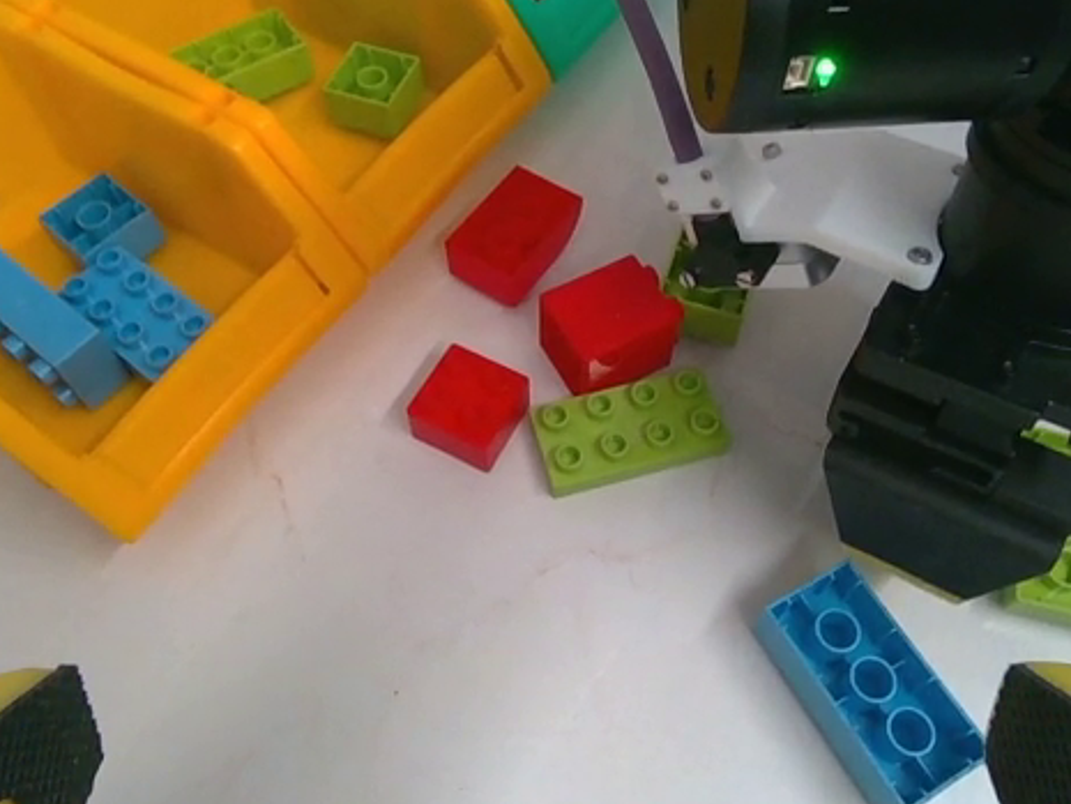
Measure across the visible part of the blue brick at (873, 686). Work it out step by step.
Actual size: about 3.5 cm
Edges: (818, 726), (917, 655)
Size in pixels = sqrt((917 - 818)^2 + (726 - 655)^2) = 122 px
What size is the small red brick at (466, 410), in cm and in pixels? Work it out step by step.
Actual size: about 3.6 cm
Edges: (446, 452), (492, 360)
Size in pixels = sqrt((492 - 446)^2 + (452 - 360)^2) = 103 px
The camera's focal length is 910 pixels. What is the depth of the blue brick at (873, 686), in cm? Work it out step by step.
Distance = focal length * actual size / size in pixels = 910 * 3.5 / 122 = 26.1 cm
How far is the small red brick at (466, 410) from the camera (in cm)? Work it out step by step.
Distance = focal length * actual size / size in pixels = 910 * 3.6 / 103 = 31.8 cm
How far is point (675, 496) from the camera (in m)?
0.309
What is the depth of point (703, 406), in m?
0.314
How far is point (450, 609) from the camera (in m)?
0.291
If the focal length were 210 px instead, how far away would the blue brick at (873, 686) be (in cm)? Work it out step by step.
Distance = focal length * actual size / size in pixels = 210 * 3.5 / 122 = 6.0 cm
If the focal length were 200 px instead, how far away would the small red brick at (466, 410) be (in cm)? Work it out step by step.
Distance = focal length * actual size / size in pixels = 200 * 3.6 / 103 = 7.0 cm
